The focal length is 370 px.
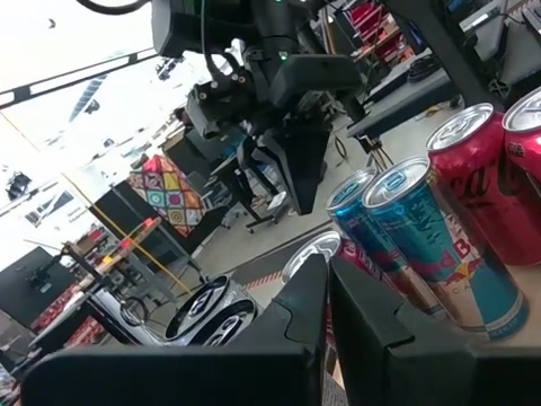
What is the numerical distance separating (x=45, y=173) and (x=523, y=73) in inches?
180.19

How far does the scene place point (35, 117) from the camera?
13.897ft

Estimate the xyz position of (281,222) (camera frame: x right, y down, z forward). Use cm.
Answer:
(12.8, 22.3, 413.2)

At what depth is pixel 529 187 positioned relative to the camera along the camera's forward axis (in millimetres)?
232

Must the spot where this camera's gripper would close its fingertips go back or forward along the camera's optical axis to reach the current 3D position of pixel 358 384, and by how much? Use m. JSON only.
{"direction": "back", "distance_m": 0.036}

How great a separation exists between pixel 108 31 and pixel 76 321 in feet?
8.583

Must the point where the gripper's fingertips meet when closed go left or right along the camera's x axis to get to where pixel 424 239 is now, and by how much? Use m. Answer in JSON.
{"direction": "right", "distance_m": 0.081}

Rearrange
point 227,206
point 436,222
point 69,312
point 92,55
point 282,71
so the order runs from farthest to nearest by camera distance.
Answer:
point 227,206, point 92,55, point 69,312, point 282,71, point 436,222

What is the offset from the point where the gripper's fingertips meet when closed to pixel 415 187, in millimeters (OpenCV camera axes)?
(70, -29, 105)

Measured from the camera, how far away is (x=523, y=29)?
95.7 cm

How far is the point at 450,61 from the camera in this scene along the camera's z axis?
0.522 m

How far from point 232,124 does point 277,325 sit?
0.903 feet

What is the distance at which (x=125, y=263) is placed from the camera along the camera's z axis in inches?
153.10

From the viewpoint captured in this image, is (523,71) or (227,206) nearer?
(523,71)

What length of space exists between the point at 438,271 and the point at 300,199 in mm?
129

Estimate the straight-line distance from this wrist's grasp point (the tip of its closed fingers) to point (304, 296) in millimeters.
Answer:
34

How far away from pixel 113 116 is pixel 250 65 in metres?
4.874

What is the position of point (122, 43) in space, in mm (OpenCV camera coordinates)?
(-1414, -1529, 3588)

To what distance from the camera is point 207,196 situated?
17.118 ft

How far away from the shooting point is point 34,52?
3154 mm

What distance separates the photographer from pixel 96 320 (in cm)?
317.2

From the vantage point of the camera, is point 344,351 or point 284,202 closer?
point 344,351

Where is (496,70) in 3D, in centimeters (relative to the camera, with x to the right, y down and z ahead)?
(52.2, -30.6, 80.6)

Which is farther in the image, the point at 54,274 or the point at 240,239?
the point at 240,239

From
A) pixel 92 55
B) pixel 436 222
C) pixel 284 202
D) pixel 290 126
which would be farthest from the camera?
pixel 284 202

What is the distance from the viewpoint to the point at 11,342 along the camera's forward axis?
3.038 metres
